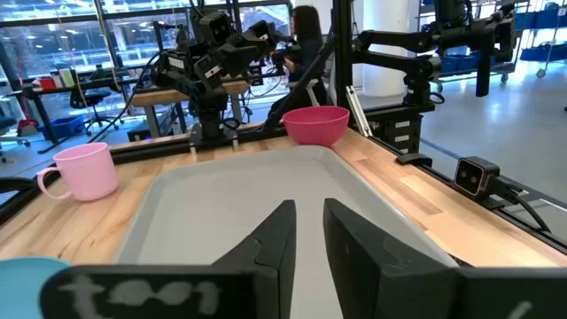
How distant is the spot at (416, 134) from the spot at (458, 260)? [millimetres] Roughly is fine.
About 574 millimetres.
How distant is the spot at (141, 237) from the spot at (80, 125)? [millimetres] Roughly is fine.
About 4931 millimetres.
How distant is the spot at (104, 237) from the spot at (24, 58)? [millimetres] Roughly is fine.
About 5019 millimetres.
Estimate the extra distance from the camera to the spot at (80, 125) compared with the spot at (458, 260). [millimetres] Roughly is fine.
The gap is 4015 millimetres.
